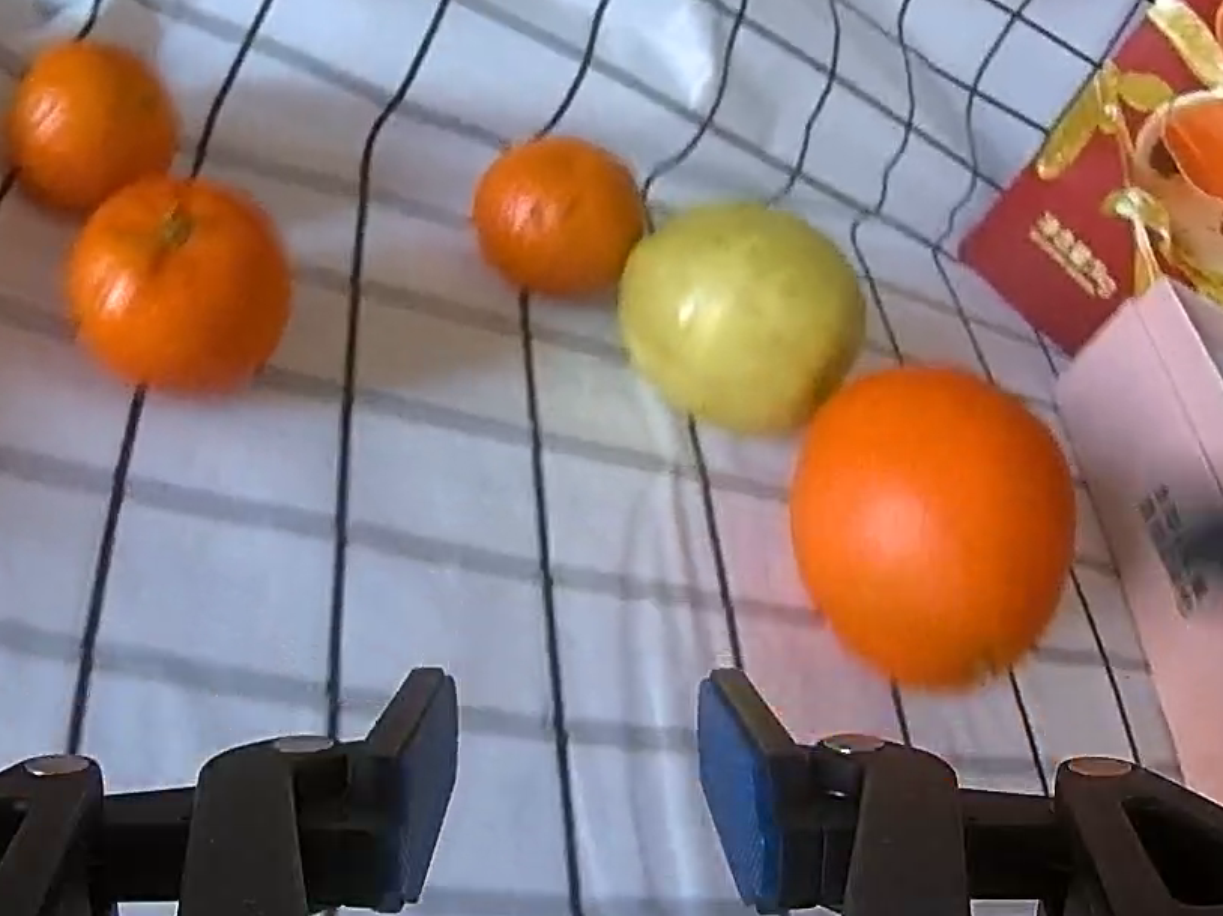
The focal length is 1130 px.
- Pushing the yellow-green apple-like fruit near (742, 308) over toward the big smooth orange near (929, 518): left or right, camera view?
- right
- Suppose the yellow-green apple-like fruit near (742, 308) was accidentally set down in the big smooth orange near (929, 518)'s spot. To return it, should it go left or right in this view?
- left
